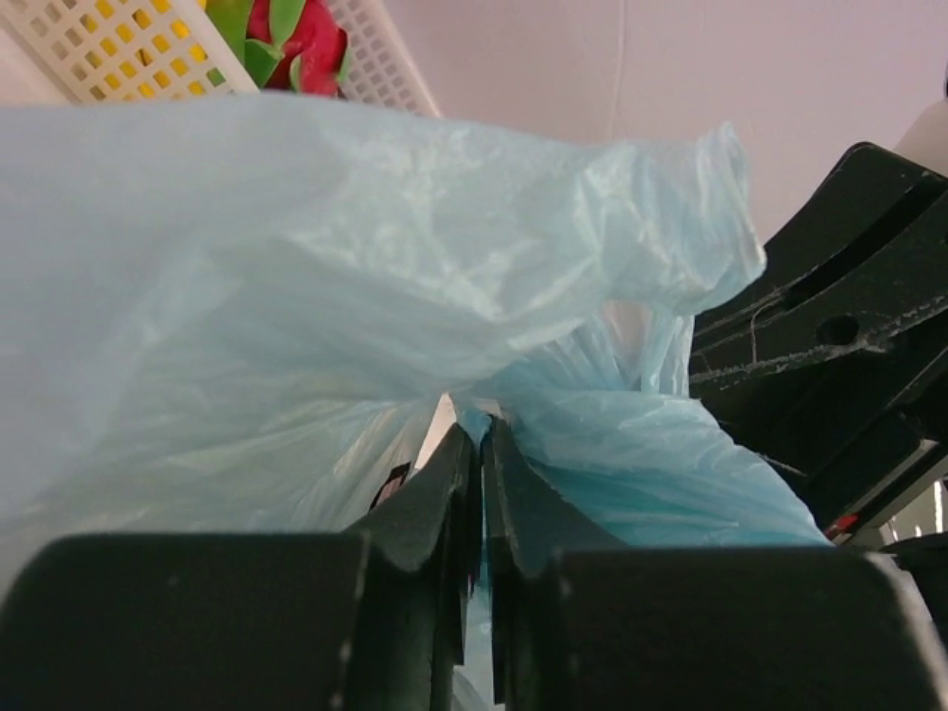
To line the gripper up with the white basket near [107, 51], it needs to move 16.6 centimeters to the left.
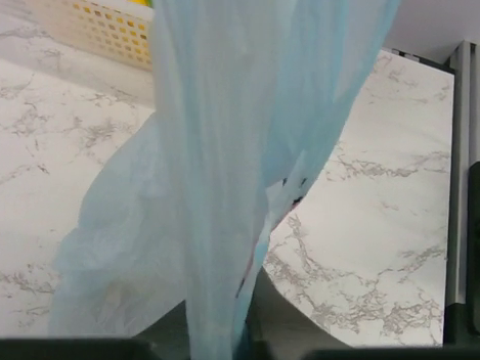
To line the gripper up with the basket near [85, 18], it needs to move 14.3 centimeters to the left.
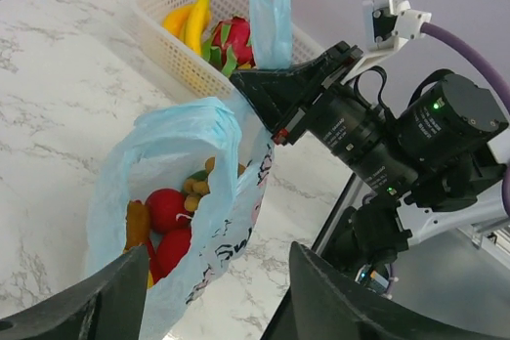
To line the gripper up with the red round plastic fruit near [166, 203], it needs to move 7.2 centimeters to the left.
